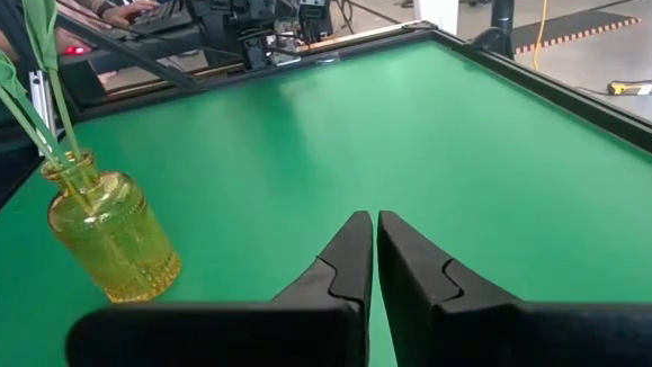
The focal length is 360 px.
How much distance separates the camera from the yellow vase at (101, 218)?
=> 25.6 cm
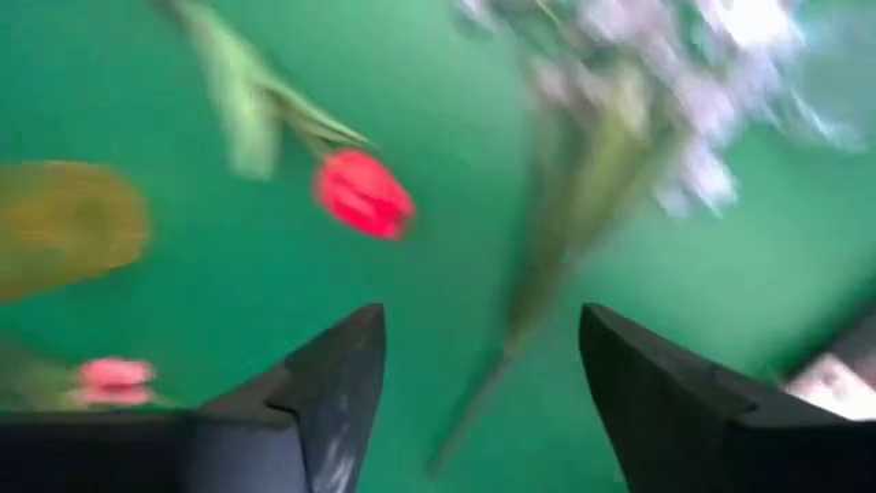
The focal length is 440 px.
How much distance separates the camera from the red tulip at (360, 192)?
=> 21.4 cm
